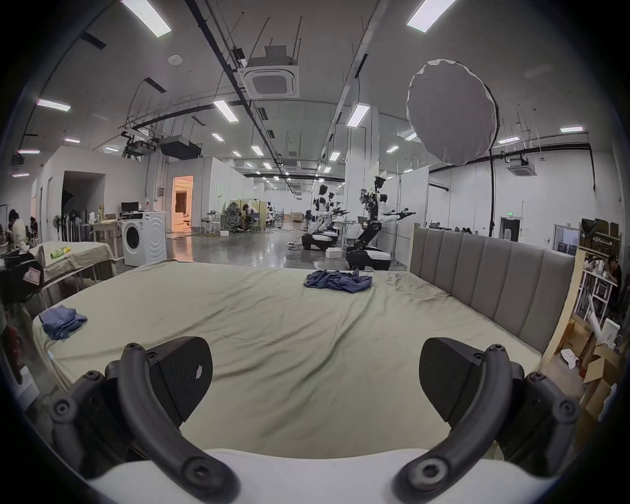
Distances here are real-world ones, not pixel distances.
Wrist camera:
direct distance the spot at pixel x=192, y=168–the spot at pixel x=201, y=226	244 cm
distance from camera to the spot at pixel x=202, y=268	104 cm
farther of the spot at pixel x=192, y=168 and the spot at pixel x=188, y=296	The spot at pixel x=192, y=168
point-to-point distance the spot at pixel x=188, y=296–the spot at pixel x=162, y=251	266 cm
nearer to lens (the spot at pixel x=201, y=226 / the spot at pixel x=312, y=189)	The spot at pixel x=201, y=226
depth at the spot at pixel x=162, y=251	242 cm
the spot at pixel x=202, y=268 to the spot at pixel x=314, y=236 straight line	342 cm
